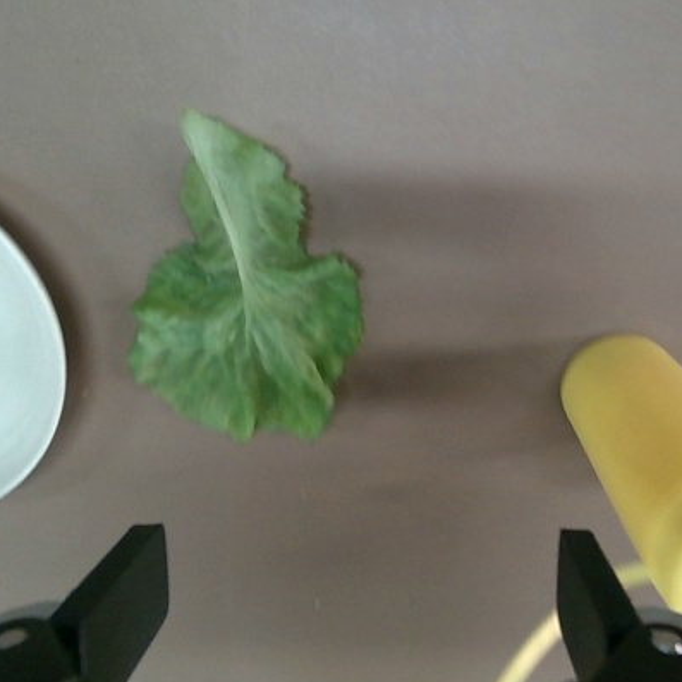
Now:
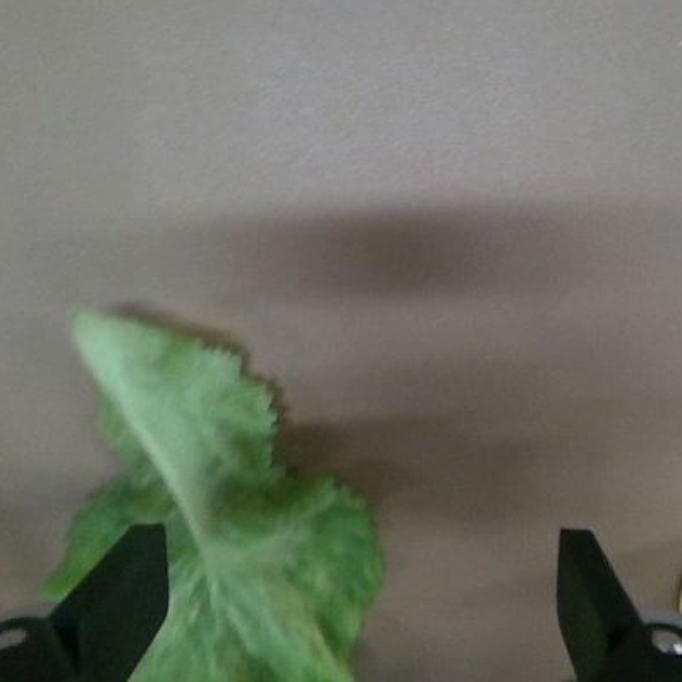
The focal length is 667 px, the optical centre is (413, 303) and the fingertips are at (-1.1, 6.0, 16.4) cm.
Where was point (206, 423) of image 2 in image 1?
[258, 202]
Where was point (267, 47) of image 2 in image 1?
out of view
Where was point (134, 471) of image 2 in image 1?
[202, 234]
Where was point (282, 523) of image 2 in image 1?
[300, 278]
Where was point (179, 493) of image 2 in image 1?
[234, 247]
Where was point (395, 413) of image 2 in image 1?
[385, 220]
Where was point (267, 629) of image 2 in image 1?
[280, 353]
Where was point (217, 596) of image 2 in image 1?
[249, 325]
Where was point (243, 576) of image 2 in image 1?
[267, 315]
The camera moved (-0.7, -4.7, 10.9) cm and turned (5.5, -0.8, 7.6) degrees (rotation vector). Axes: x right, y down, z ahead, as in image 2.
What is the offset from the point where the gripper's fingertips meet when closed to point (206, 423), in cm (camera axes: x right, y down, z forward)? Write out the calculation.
Match in image 1: (258, 202)
Lens distortion: small
Corrected for the turn = (258, 202) rotated by (-5.5, 0.8, -7.6) degrees = (261, 287)
Disparity in y = 287 - 423 = -136 px
Pixels from centre = 287 - 303 = -16 px
Depth = (focal length * move down - pixels from centre * move ahead) / disparity = (667 * (-4.7) - (-16) * 10.9) / (-136) = (-3134.9 - (-174.4)) / (-136) = -2960.5 / (-136) = 21.8 cm
Right of the camera = (x - centre x) * depth / focal length = (206 - 413) * 21.8 / 667 = -6.8 cm
Down from the camera = (y - centre y) * depth / focal length = (423 - 303) * 21.8 / 667 = 3.9 cm
Offset = (right, down, depth) - fingertips = (-6.8, 3.9, 21.8) - (-1.1, 6.0, 16.4) = (-5.7, -2.1, 5.4) cm
Between the fingers? no
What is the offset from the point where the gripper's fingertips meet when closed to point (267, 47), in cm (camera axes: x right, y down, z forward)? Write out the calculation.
Match in image 1: out of view, so can't triangulate
Depth ≈ 21.4 cm
Right of the camera = (x - centre x) * depth / focal length = (267 - 413) * 21.4 / 667 = -4.7 cm
Down from the camera = (y - centre y) * depth / focal length = (47 - 303) * 21.4 / 667 = -8.2 cm
Offset = (right, down, depth) - fingertips = (-4.7, -8.2, 21.4) - (-1.1, 6.0, 16.4) = (-3.6, -14.2, 5.0) cm
Between the fingers? no
